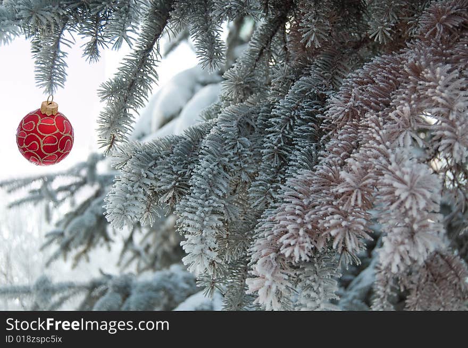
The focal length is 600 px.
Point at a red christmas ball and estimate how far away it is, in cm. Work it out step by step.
Position in the image: (44, 135)
Endpoints: (39, 165), (52, 102)
Size in the image = √((52 - 39)² + (165 - 102)²) = 64 px
Actual size ≈ 7.1 cm
Depth = focal length · actual size / size in the image = 600 · 7.1 / 64 = 66.6 cm
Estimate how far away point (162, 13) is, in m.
0.66
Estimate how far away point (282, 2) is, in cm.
72.1
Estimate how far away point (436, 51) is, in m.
0.55
